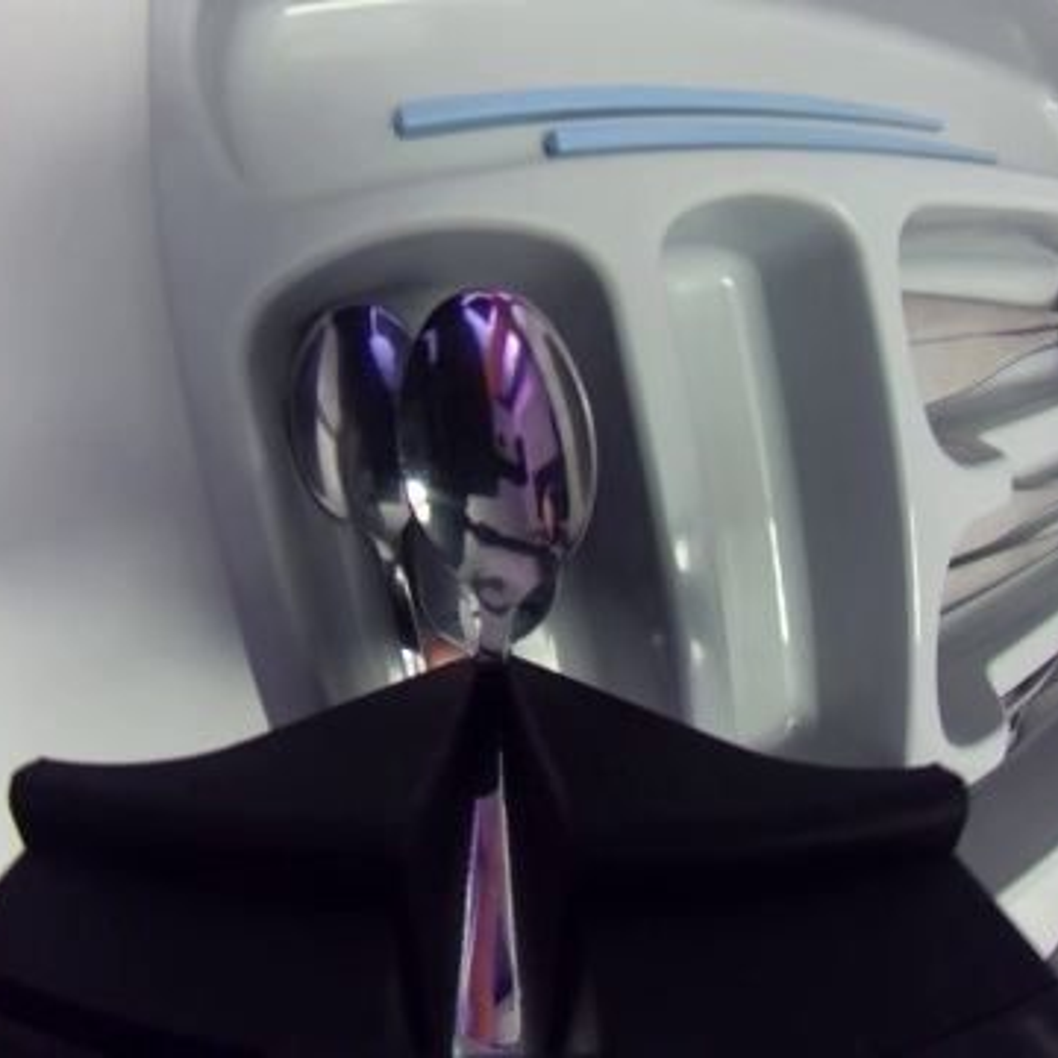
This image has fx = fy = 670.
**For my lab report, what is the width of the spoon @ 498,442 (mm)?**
26

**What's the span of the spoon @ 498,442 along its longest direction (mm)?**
42

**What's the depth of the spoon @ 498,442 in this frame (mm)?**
85

